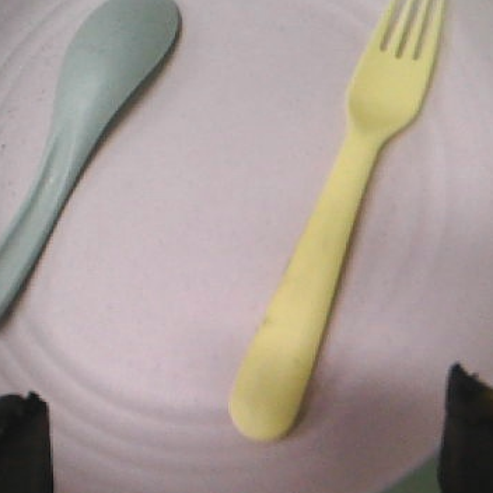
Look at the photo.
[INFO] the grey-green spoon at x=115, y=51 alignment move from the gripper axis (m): left: 0.046, up: 0.051
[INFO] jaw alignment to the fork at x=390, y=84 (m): right: 0.053, up: 0.040
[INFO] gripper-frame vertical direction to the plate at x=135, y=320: down
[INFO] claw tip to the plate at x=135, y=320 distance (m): 0.130
